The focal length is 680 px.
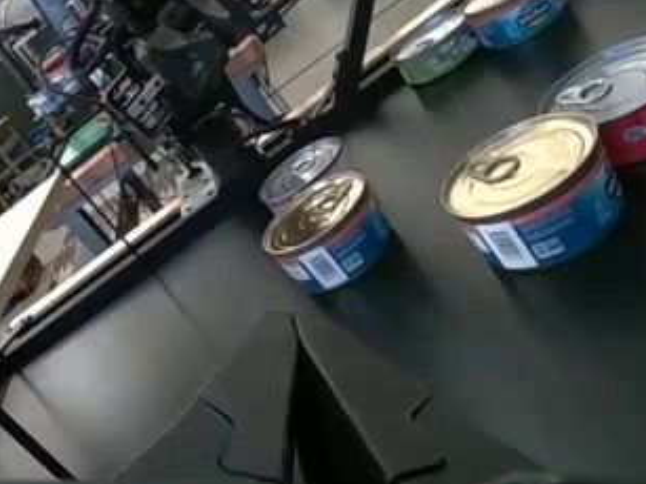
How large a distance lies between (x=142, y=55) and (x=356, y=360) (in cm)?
51.8

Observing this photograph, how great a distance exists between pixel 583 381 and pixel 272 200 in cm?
34.9

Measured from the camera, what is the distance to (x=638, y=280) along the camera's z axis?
1.055 feet

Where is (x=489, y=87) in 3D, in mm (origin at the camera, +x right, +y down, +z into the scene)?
(134, -128, 581)

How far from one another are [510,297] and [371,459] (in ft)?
1.011

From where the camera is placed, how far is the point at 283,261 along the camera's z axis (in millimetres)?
466

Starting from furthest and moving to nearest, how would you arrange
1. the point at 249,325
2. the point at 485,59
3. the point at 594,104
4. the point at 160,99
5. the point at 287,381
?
the point at 485,59 → the point at 160,99 → the point at 249,325 → the point at 594,104 → the point at 287,381

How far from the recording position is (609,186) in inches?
13.98

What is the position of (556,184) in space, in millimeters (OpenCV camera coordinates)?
(109, -28, 340)

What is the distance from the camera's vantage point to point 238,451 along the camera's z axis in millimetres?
62

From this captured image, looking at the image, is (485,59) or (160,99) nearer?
(160,99)

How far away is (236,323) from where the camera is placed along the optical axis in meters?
0.513

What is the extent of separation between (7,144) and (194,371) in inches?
140.85

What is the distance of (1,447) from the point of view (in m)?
0.593

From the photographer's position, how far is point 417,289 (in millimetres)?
412

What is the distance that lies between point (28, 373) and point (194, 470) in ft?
2.365

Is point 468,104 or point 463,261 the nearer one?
point 463,261

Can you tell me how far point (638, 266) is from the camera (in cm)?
32.9

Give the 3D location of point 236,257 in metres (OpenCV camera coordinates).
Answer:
(-0.079, 0.014, 0.610)

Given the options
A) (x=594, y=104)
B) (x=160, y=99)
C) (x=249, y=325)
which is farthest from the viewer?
(x=160, y=99)

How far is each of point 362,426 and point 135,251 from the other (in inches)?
28.78

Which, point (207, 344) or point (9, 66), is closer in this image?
point (207, 344)

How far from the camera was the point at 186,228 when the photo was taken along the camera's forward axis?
2.388 ft
